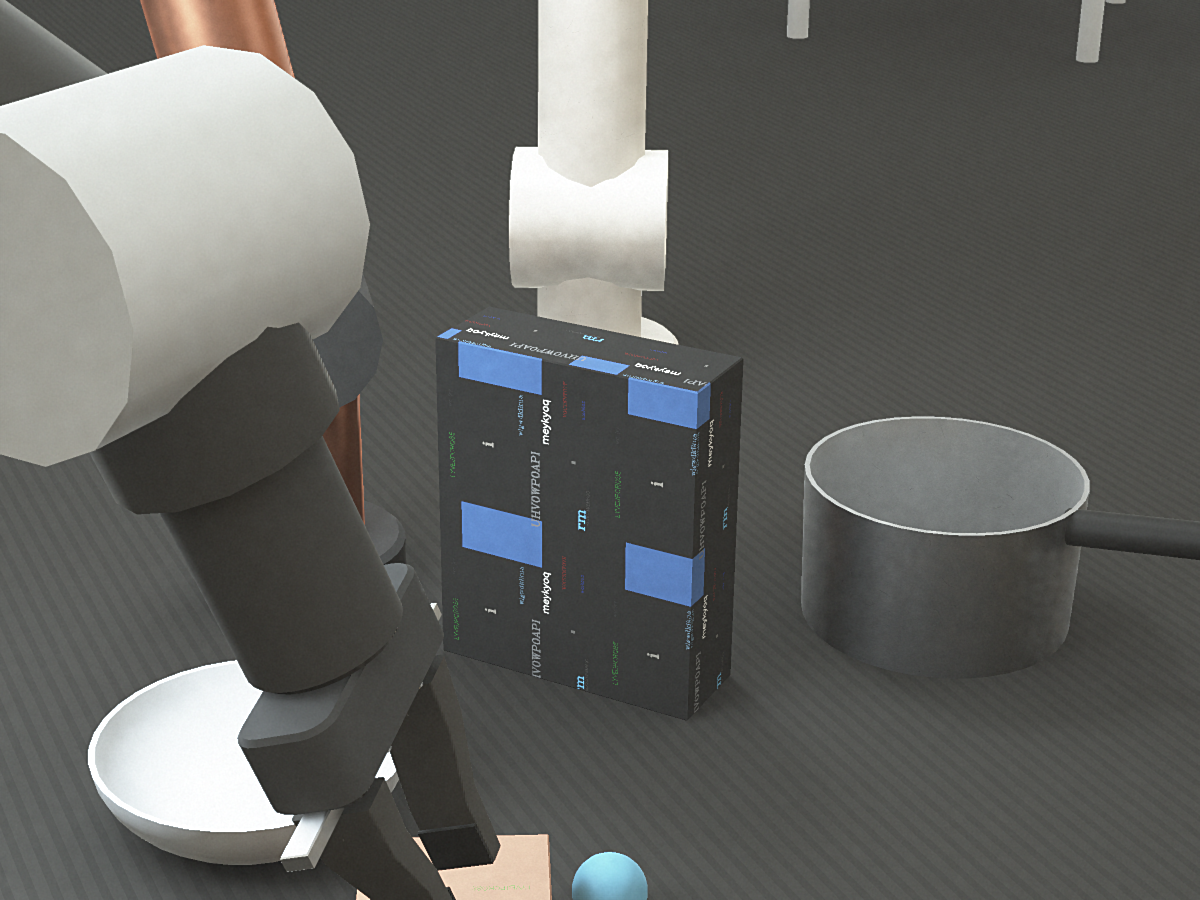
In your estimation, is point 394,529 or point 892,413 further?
point 892,413

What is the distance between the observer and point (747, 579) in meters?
1.30

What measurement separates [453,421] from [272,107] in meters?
0.56

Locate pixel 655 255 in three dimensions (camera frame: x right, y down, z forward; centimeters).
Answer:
(4.1, -14.4, 150.3)

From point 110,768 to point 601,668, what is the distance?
281mm

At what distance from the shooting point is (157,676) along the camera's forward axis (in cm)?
118.3

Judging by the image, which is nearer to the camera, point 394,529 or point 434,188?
point 394,529

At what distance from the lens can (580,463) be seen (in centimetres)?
111.4

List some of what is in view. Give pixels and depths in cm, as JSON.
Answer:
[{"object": "pot", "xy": [947, 577], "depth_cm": 116.0}]

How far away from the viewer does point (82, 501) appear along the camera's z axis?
1395 mm

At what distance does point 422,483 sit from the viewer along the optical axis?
1.43 meters

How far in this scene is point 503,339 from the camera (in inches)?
44.40

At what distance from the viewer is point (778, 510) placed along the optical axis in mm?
1392

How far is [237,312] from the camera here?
22.57 inches

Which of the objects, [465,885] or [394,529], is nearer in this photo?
[465,885]

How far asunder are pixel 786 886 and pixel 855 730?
15.3cm

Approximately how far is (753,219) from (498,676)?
35.32 inches

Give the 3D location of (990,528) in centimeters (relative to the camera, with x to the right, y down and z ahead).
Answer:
(25.3, 5.1, 131.5)
